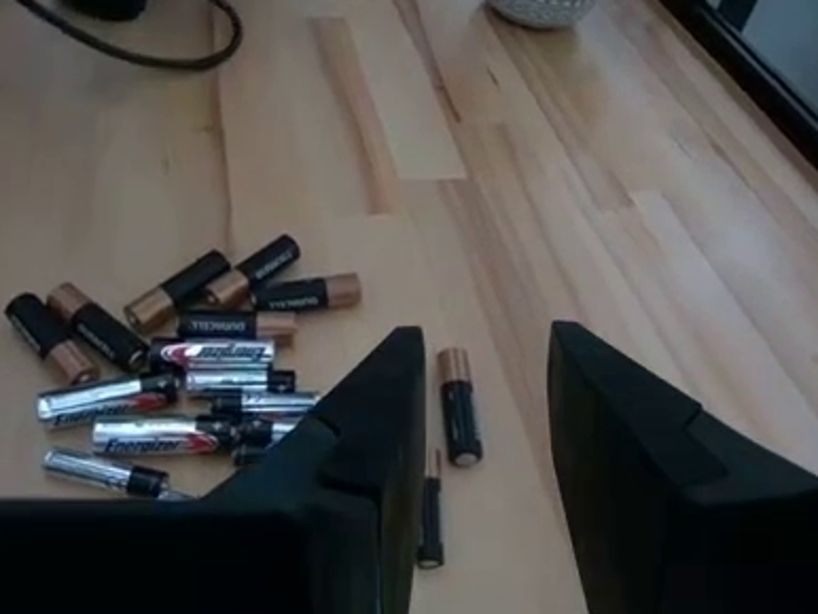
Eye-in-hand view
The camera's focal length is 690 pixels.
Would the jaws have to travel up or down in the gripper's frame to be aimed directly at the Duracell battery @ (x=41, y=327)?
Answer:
In the tool frame, pointing straight at the Duracell battery @ (x=41, y=327) requires the gripper to move down.
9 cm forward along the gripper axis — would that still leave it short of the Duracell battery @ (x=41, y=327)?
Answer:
yes
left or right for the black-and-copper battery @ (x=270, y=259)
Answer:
It's left for the black-and-copper battery @ (x=270, y=259).
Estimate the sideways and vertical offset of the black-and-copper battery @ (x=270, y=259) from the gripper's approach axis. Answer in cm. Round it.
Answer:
The in-plane displacement from the gripper axis to the black-and-copper battery @ (x=270, y=259) amounts to 7 cm to the left and 6 cm down.
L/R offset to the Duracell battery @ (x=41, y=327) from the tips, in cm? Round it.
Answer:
For the Duracell battery @ (x=41, y=327): 16 cm to the left.
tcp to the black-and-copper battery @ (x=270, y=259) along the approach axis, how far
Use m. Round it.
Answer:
Roughly 0.20 m ahead of the tips.
